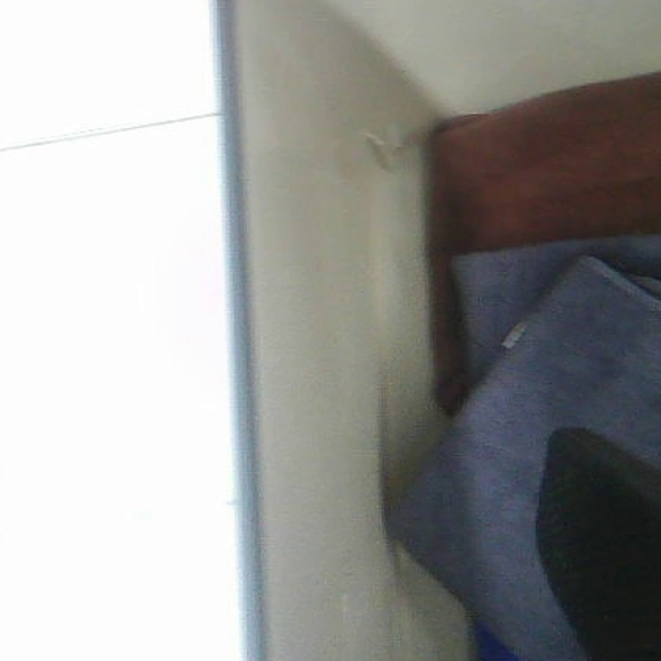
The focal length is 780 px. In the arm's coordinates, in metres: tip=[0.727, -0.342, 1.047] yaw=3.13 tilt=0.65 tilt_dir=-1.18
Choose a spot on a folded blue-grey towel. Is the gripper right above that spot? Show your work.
Folded blue-grey towel: pixel (563, 399)
Where the gripper would land: (402, 483)
Error right in the image ≈ 0.073 m
Error up in the image ≈ 0.035 m
Image right, in the arm's axes = (cos(yaw), sin(yaw)) = (cos(3.13), sin(3.13)) = (-1.000, 0.012)
Image up, in the arm's axes = (-sin(yaw), cos(yaw)) = (-0.012, -1.000)
Move = error right × image right + error up × image up = 0.073 × (-1.000, 0.012) + 0.035 × (-0.012, -1.000) = (-0.073, -0.034) m
Goal = tip + move = (0.727, -0.342) + (-0.073, -0.034) = (0.654, -0.376) m
Distance to move = √((-0.073)² + (-0.034)²) = 0.081 m
Lined up (within 0.02 m)? 0.081 ≥ 0.02, so no
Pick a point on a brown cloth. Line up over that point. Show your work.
Brown cloth: pixel (597, 157)
Where the gripper would land: (402, 483)
Error right in the image ≈ 0.100 m
Error up in the image ≈ 0.154 m
Image right, in the arm's axes = (cos(yaw), sin(yaw)) = (cos(3.13), sin(3.13)) = (-1.000, 0.012)
Image up, in the arm's axes = (-sin(yaw), cos(yaw)) = (-0.012, -1.000)
Move = error right × image right + error up × image up = 0.100 × (-1.000, 0.012) + 0.154 × (-0.012, -1.000) = (-0.102, -0.153) m
Goal = tip + move = (0.727, -0.342) + (-0.102, -0.153) = (0.625, -0.495) m
Distance to move = √((-0.102)² + (-0.153)²) = 0.184 m
Lined up to begin with (within 0.02 m)? 0.184 ≥ 0.02, so no
